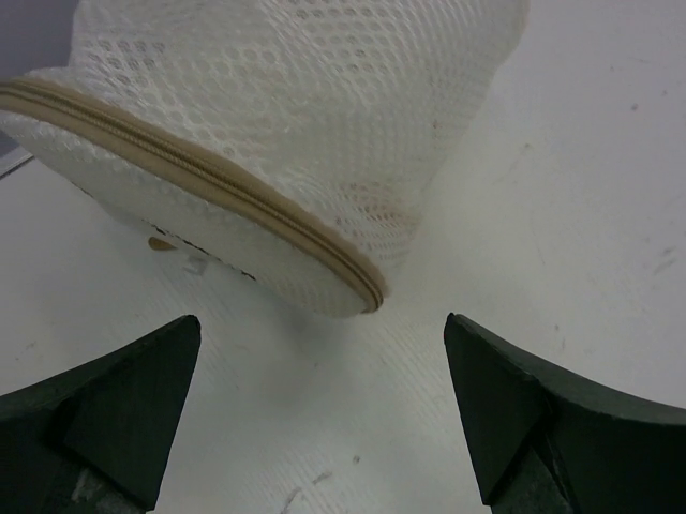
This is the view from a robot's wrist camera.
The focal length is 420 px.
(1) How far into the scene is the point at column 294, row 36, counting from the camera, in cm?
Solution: 12 centimeters
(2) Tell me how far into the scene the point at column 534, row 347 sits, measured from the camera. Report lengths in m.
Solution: 0.27 meters
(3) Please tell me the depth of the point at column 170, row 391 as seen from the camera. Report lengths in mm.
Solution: 122 millimeters
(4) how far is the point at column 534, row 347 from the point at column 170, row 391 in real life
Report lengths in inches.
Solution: 9 inches
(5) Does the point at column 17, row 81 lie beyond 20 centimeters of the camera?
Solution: no
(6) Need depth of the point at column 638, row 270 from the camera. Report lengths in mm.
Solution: 287 millimeters
